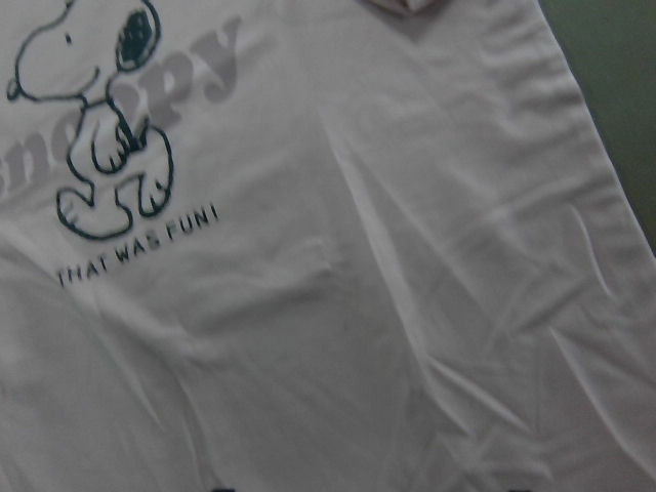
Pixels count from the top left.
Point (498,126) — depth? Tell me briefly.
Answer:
In camera coordinates, point (498,126) has a depth of 22.6 centimeters.
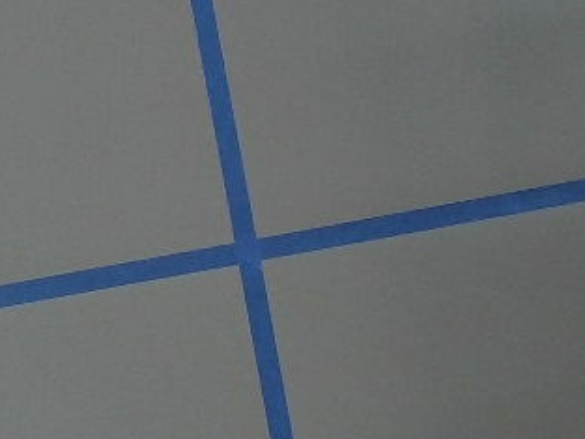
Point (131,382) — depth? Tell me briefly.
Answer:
In camera coordinates, point (131,382) has a depth of 37.8 centimeters.
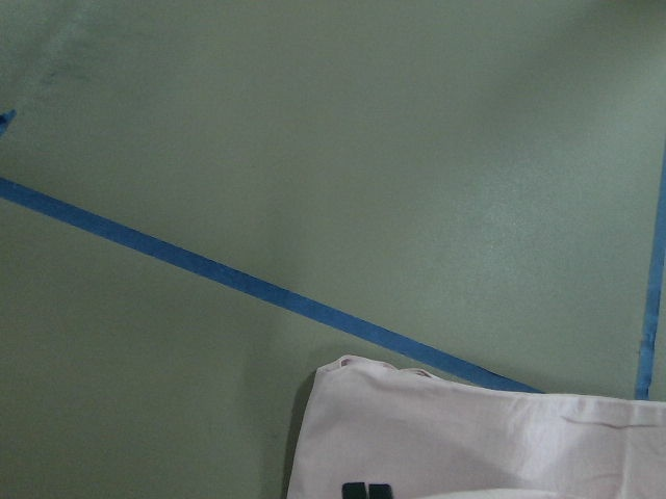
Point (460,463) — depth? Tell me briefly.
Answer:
In camera coordinates, point (460,463) has a depth of 25.7 centimeters.
